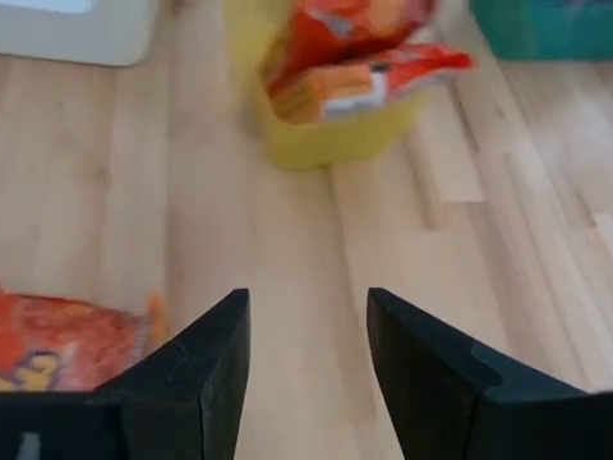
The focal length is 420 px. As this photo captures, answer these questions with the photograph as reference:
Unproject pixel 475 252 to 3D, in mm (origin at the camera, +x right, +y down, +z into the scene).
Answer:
(136, 18, 347)

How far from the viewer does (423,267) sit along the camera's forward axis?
33.3 cm

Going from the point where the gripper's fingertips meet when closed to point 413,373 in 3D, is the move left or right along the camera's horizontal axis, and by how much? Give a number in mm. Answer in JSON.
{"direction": "right", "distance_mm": 18}

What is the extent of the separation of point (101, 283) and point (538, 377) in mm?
286

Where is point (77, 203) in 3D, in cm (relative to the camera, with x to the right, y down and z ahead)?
(-17.8, -2.0, 30.8)

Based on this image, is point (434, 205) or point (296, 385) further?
point (434, 205)

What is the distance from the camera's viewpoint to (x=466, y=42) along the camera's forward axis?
0.463 metres

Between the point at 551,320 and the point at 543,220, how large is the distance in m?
0.089

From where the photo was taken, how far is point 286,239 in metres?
0.324

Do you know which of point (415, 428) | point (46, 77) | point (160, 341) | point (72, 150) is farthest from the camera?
point (46, 77)

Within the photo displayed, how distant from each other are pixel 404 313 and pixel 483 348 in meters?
0.018

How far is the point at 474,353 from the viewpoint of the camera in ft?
0.234

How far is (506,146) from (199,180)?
286mm

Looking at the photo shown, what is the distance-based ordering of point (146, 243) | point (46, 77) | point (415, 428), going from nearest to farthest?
1. point (415, 428)
2. point (146, 243)
3. point (46, 77)

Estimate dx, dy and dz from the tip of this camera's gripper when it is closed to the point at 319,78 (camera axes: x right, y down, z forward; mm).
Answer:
(6, -112, 147)

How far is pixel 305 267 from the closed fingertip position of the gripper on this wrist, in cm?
20.7

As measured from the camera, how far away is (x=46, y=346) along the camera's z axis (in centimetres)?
22.3

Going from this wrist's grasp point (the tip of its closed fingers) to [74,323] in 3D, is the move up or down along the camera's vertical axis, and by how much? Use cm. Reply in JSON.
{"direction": "down", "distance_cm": 3.6}

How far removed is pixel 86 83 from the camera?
359 mm

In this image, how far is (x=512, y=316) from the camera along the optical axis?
327 millimetres

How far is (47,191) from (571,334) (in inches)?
16.49

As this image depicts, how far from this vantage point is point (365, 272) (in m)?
0.323

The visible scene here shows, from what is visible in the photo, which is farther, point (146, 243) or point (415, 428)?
point (146, 243)

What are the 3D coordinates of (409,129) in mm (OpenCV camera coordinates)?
(94, -93, 394)

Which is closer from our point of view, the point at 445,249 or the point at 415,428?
the point at 415,428

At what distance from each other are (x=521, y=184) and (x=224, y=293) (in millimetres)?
281

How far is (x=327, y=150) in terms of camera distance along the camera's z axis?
13.60 inches
